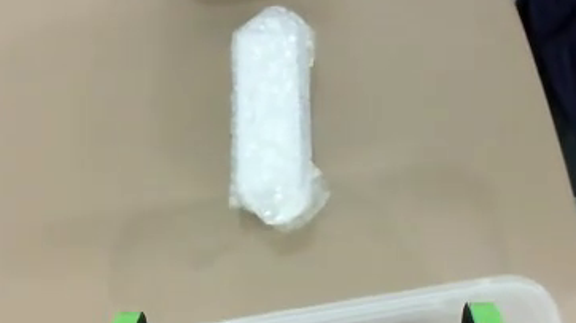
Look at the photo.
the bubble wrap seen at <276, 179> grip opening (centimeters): 5.9
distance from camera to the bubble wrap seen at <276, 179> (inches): 16.2
